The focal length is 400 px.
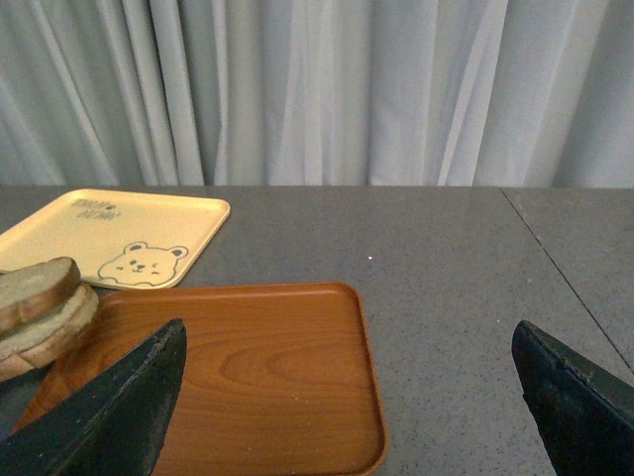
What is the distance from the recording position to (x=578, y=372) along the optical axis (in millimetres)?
78

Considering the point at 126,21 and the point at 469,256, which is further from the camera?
the point at 126,21

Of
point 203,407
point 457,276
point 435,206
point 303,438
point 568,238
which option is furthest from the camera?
point 435,206

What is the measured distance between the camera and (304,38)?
56.2 cm

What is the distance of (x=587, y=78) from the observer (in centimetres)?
61.2

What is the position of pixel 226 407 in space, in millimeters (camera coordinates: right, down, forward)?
(-80, 144, 345)

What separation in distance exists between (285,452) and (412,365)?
0.145m

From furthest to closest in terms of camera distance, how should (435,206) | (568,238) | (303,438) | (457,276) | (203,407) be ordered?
(435,206) > (568,238) > (457,276) > (203,407) > (303,438)

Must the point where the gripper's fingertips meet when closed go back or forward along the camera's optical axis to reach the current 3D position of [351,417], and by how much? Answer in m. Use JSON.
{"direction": "forward", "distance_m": 0.234}

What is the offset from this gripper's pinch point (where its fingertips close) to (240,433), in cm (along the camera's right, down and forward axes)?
(-7.2, 13.5, 22.4)

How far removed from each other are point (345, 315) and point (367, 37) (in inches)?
16.37

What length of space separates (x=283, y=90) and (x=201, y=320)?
36.9 centimetres

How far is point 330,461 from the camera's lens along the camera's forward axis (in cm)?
30.4

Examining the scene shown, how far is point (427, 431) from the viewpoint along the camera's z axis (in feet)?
1.068

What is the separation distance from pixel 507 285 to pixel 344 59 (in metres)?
0.405

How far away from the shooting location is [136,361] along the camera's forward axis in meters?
0.080

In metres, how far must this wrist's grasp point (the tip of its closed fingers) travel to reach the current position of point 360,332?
0.324

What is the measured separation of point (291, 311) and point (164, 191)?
395 mm

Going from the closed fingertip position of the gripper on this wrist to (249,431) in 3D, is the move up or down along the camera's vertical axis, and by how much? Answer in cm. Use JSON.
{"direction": "down", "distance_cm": 13.4}

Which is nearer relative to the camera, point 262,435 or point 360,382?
point 262,435

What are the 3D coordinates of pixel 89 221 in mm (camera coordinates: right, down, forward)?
(-361, -33, 621)

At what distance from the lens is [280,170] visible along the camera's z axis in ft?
2.274

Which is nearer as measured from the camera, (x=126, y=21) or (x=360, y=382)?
(x=360, y=382)

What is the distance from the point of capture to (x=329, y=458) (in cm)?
30.5

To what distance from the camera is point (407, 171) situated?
67.5 centimetres

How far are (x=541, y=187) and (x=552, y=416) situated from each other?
28.84 inches

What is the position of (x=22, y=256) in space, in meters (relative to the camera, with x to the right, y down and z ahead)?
(-0.411, 0.019, 0.544)
